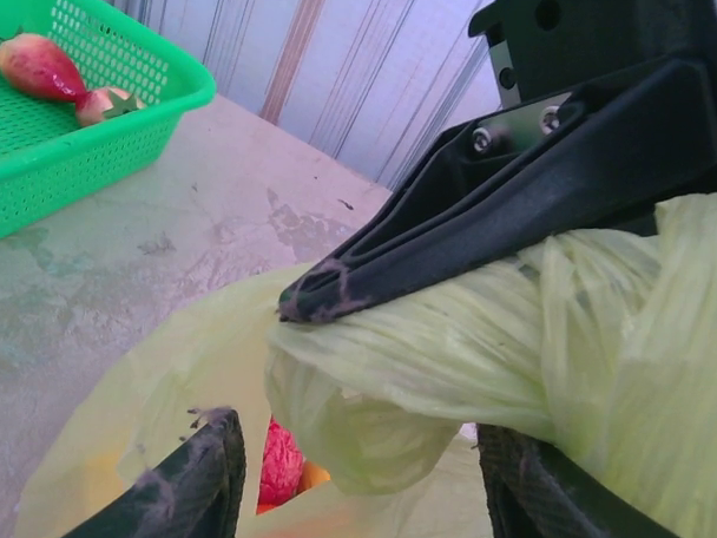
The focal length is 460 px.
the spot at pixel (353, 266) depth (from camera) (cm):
8
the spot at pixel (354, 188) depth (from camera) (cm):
62
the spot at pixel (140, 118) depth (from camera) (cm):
34
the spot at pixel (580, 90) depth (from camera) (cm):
9
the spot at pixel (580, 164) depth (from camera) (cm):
8
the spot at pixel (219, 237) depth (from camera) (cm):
44
